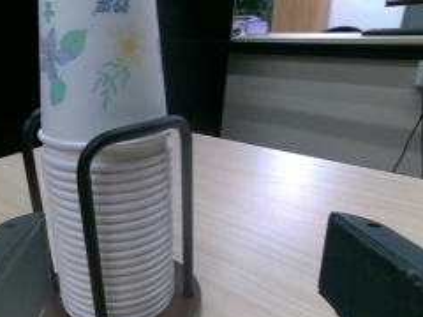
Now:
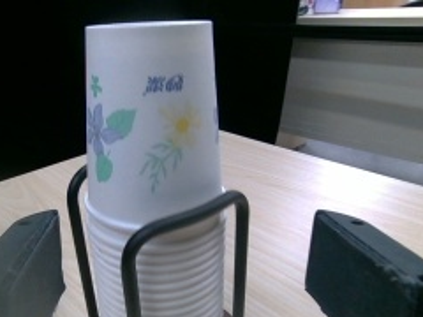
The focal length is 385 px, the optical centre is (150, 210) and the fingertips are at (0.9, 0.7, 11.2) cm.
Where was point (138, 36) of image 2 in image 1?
out of view
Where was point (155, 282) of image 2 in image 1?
[109, 202]
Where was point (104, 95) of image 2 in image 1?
[57, 19]
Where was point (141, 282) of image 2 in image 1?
[96, 199]
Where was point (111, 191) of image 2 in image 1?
[65, 112]
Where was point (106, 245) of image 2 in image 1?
[61, 170]
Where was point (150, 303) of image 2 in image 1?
[104, 226]
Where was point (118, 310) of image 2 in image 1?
[75, 239]
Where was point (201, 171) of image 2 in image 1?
[147, 94]
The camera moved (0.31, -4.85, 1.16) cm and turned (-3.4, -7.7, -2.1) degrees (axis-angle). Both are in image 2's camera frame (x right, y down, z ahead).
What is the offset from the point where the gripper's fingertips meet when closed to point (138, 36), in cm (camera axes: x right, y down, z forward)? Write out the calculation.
Same point in image 1: out of view, so can't triangulate
Depth by eye ≈ 13.7 cm
Right of the camera = (x - centre x) × depth / focal length = (138 - 150) × 13.7 / 385 = -0.4 cm
Down from the camera = (y - centre y) × depth / focal length = (36 - 210) × 13.7 / 385 = -6.2 cm
From the fingertips = (right, down, depth) - fingertips = (-0.4, -6.2, 13.7) - (0.9, 0.7, 11.2) = (-1.3, -6.9, 2.5) cm
Would closing now pinch that exact spot? no
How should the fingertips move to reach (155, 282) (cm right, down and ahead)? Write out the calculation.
Same point in image 1: (109, 202)
Lens distortion: small
Corrected for the turn = (109, 202) rotated by (3.4, 7.7, 2.1) degrees = (162, 179)
Parallax in y = 179 - 282 = -103 px
Pixels from centre = 179 - 210 = -31 px
Depth = (focal length × move down - pixels from centre × move ahead) / parallax = (385 × (-4.85) - (-31) × 1.16) / (-103) = (-1867.25 - (-35.96)) / (-103) = -1831.29 / (-103) = 17.8 cm
Right of the camera = (x - centre x) × depth / focal length = (155 - 150) × 17.8 / 385 = 0.2 cm
Down from the camera = (y - centre y) × depth / focal length = (282 - 210) × 17.8 / 385 = 3.3 cm
From the fingertips = (right, down, depth) - fingertips = (0.2, 3.3, 17.8) - (0.9, 0.7, 11.2) = (-0.7, 2.6, 6.6) cm
Would closing now pinch that exact spot? no
